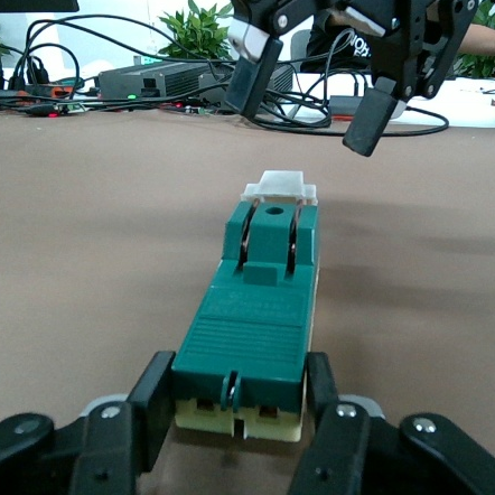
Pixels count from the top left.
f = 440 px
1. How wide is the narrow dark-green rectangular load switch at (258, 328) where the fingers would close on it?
Something like 4.4cm.
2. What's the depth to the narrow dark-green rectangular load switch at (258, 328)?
The narrow dark-green rectangular load switch at (258, 328) sits about 15.9cm away.
